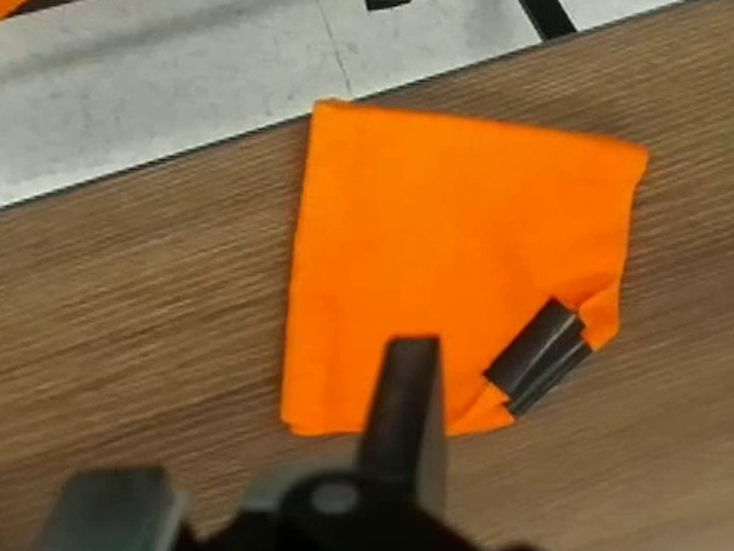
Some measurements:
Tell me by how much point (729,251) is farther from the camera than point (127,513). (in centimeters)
44.7 centimeters
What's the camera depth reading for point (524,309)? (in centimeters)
55.8 centimeters
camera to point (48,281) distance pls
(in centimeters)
53.7 centimeters
